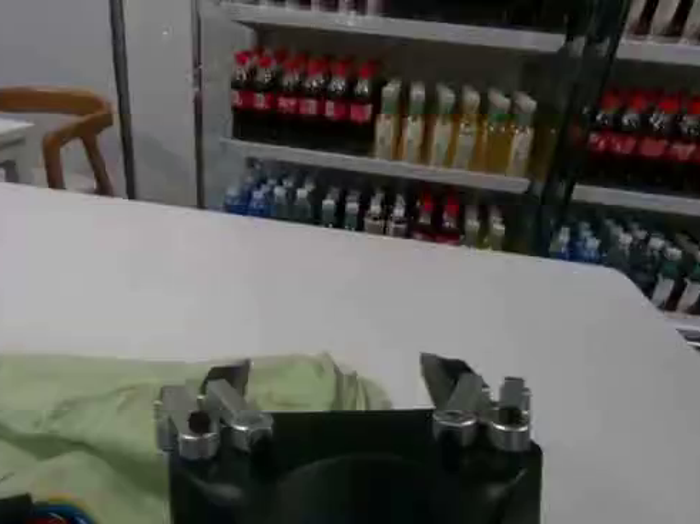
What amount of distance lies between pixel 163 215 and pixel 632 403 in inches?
23.39

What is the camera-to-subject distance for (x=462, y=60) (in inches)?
60.81

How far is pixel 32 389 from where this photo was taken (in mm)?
335

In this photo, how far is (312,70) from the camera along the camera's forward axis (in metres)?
1.321

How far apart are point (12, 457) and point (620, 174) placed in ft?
4.758

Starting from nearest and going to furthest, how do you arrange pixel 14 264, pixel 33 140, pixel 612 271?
pixel 14 264
pixel 612 271
pixel 33 140

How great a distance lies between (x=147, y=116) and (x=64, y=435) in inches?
76.88

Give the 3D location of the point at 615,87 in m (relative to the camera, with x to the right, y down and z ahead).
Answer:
(0.759, -0.500, 1.390)

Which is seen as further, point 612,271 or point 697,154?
point 697,154

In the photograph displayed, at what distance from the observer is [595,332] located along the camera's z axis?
507 millimetres

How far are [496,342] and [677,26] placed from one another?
45.84 inches

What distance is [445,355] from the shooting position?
439mm

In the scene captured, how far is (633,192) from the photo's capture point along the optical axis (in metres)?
1.271

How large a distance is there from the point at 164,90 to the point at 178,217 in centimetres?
151.1

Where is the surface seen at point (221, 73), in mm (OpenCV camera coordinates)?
(-518, -758, 1884)

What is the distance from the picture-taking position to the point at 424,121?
4.343ft

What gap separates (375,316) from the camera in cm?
48.4

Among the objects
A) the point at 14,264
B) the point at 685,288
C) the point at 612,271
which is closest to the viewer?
the point at 14,264

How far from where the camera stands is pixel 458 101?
130.7cm

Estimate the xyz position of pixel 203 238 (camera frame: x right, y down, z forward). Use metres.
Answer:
(-0.191, -0.030, 0.605)

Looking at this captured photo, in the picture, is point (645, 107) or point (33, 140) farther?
point (645, 107)

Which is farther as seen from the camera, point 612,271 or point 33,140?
point 33,140

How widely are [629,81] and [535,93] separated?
35.4 cm
